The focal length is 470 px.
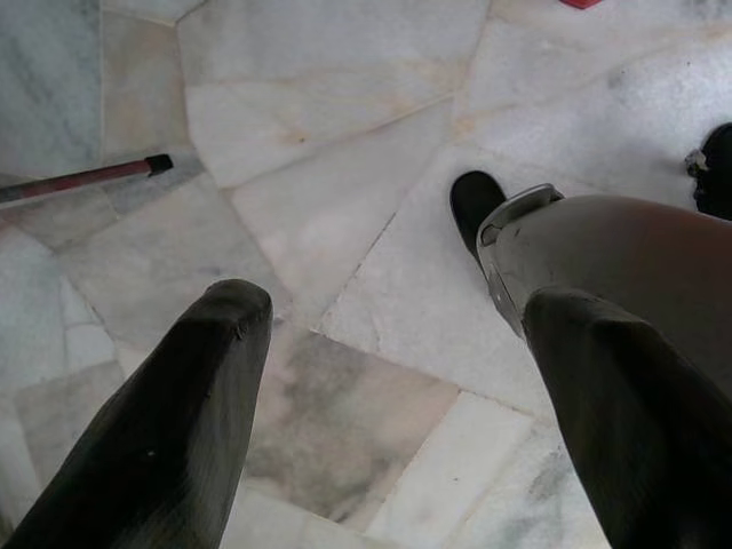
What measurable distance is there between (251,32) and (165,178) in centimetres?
23.7

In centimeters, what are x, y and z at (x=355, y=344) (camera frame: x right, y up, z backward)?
(-2.1, -10.0, -66.8)

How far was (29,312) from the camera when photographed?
30.37 inches

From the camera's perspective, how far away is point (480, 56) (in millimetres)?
563

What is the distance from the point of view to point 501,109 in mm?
573

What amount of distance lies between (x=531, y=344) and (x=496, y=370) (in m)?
0.57

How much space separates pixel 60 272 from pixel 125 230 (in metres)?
0.15

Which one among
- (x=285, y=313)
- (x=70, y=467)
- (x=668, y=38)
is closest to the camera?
(x=70, y=467)

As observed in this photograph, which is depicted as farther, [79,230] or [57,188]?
[79,230]

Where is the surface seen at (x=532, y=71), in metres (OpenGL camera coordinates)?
(0.198, 0.249, -0.559)

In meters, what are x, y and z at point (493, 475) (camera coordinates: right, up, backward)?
(0.183, -0.296, -0.683)

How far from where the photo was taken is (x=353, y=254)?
0.64 metres

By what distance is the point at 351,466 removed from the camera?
716 mm

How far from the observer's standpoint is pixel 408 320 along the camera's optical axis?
0.65m

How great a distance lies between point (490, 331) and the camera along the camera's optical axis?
2.066 ft

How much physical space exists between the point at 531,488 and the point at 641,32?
24.43 inches

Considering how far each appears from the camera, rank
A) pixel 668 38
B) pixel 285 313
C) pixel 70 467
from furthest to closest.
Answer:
pixel 285 313 → pixel 668 38 → pixel 70 467

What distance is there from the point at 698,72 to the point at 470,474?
0.60 meters

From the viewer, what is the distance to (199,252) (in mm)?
682

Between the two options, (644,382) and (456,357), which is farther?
(456,357)

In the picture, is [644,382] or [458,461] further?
[458,461]

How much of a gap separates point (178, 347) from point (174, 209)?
668mm

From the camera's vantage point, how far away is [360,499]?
2.391 ft
